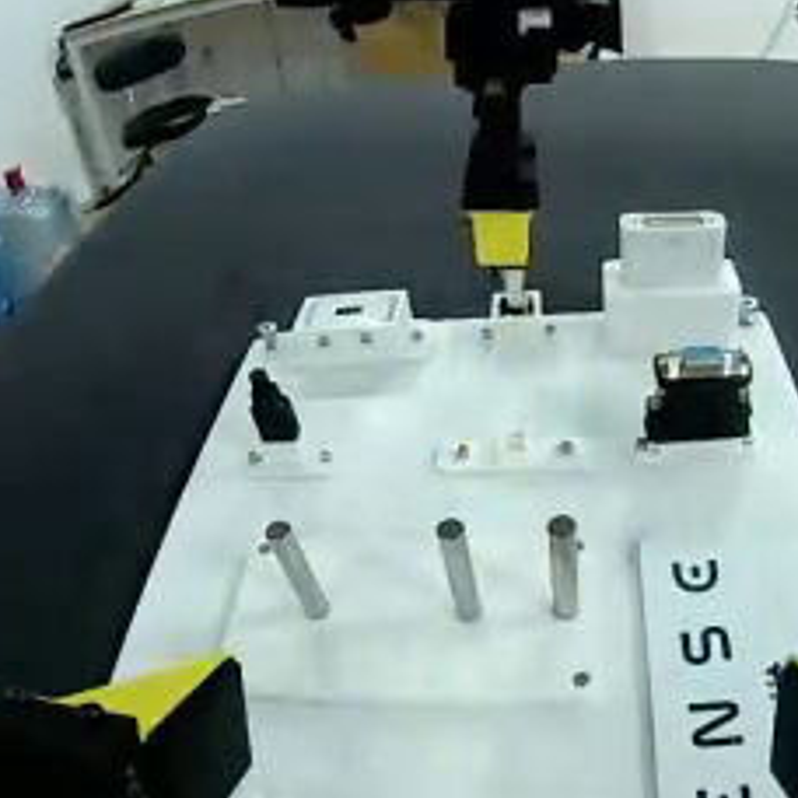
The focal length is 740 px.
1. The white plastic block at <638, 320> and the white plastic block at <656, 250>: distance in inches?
1.3 inches.
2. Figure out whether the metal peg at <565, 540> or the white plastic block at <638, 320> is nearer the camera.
The metal peg.
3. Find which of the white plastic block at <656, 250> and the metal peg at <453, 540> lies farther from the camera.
The white plastic block.
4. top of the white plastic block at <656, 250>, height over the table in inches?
2.4 inches.
